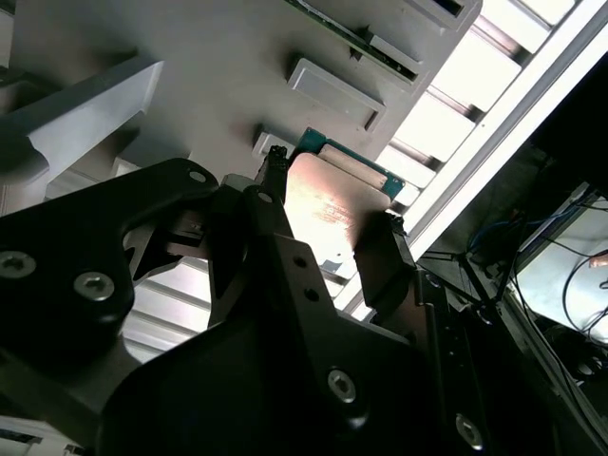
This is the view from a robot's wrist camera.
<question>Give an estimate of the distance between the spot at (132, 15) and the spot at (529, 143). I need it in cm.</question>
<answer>They're about 121.6 cm apart.</answer>
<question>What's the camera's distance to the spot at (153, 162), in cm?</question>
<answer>The camera is 21.7 cm from the spot at (153, 162).</answer>
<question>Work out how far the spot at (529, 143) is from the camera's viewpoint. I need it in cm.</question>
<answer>Depth: 112.7 cm.</answer>
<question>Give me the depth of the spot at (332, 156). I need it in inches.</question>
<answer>Its depth is about 5.4 in.</answer>
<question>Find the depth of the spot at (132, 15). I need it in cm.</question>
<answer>Its depth is about 20.1 cm.</answer>
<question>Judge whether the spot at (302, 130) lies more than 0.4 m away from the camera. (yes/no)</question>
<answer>No</answer>
